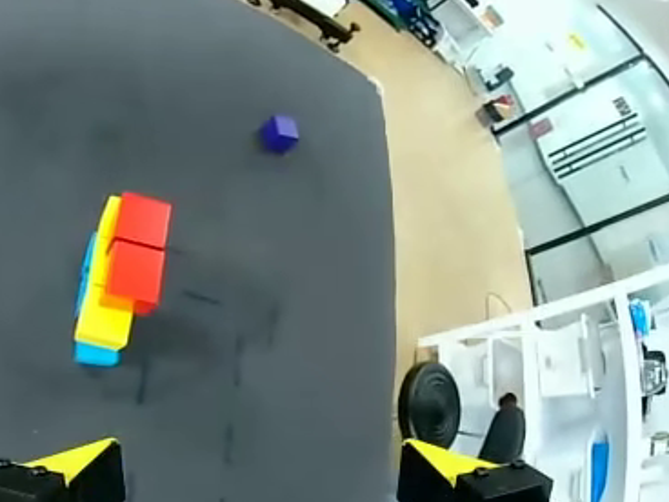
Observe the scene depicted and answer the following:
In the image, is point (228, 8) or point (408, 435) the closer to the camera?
point (228, 8)

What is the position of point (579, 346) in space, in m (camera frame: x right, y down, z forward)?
(0.906, 0.299, 1.165)

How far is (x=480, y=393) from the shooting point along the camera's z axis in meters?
1.381

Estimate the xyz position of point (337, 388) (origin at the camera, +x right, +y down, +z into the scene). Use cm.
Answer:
(0.5, 14.5, 39.2)

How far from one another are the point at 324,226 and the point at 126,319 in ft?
0.982

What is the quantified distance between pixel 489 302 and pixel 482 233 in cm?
54.6

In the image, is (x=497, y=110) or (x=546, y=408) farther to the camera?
(x=497, y=110)

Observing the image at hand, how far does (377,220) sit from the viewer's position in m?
0.541

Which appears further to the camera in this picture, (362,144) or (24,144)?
(362,144)

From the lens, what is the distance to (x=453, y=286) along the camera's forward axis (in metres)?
2.168

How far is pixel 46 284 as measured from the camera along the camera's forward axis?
23.7 cm

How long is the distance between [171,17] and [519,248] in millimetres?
3393

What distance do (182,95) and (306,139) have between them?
0.577ft

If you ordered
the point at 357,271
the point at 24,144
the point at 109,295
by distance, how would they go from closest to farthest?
the point at 109,295
the point at 24,144
the point at 357,271

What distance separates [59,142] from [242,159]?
0.661 feet

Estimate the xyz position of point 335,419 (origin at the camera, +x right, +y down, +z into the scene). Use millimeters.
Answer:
(4, 175, 376)

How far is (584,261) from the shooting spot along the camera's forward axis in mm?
2865

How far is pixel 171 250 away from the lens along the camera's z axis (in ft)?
1.060

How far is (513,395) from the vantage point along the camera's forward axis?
1.246 metres

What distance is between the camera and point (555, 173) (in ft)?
10.795

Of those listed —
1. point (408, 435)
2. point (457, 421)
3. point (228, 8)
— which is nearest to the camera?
point (228, 8)

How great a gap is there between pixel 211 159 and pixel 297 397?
0.865 feet

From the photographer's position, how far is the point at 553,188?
3276 mm
